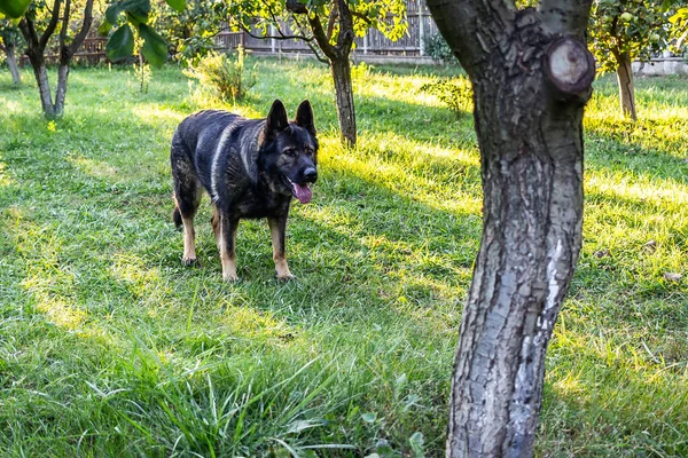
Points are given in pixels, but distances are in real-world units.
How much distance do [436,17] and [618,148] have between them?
739 centimetres

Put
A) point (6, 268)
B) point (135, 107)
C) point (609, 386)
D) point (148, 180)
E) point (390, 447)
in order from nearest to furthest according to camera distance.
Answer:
point (390, 447) → point (609, 386) → point (6, 268) → point (148, 180) → point (135, 107)

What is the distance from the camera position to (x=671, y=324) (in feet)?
12.9

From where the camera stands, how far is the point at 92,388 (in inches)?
104

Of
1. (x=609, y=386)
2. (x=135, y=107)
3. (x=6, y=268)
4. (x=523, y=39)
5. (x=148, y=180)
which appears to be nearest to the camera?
(x=523, y=39)

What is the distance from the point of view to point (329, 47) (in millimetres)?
7746

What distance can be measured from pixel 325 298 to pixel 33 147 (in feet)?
21.5

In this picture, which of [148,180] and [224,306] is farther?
[148,180]

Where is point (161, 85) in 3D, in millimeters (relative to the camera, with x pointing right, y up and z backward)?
(-4945, 3891, -16703)

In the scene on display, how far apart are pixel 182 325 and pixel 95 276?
1.28 m

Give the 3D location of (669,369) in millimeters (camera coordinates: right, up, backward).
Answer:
(1761, -761, -3346)

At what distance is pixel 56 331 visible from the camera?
11.3ft

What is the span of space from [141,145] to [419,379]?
7.22m

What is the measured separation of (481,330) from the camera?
6.40 ft

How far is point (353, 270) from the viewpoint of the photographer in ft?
15.8

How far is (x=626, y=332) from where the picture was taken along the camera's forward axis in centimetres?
380

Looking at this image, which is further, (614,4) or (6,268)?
(614,4)

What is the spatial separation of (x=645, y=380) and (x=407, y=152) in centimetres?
499

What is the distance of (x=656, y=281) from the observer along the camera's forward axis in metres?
4.41

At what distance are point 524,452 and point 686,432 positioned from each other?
3.36 ft

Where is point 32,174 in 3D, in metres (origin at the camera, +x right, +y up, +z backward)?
(-3.76, 0.66, -7.45)

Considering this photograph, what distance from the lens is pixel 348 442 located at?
2326 mm

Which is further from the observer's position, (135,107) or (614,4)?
(135,107)
